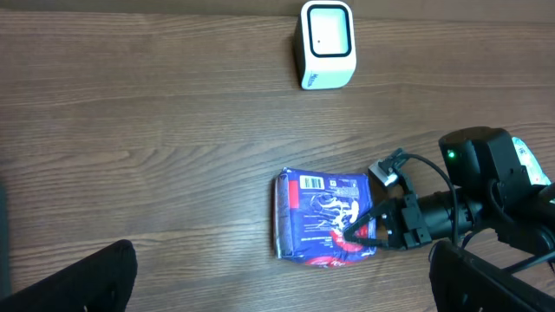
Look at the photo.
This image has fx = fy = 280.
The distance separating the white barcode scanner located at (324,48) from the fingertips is 41.8 cm.
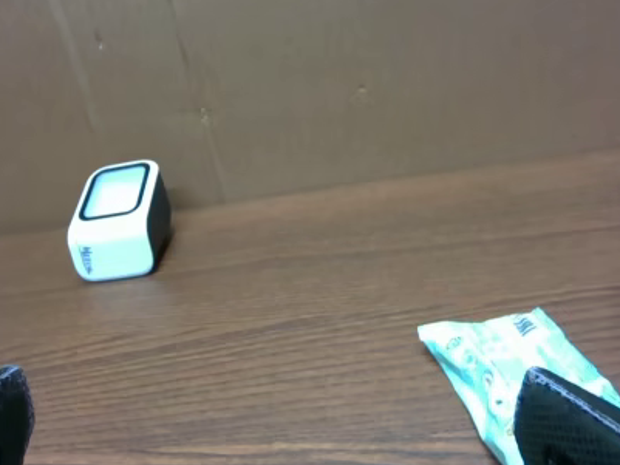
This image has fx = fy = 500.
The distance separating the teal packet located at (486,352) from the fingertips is 25.5 cm.
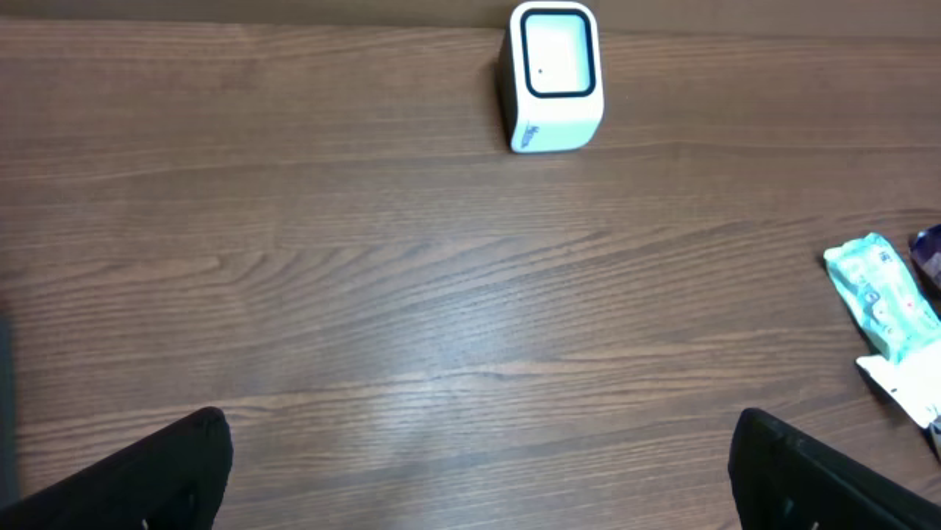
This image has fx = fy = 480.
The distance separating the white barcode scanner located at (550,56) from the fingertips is 43.1 cm.
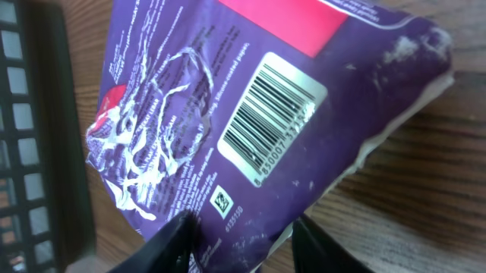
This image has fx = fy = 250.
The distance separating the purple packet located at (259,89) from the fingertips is 5.5 cm.
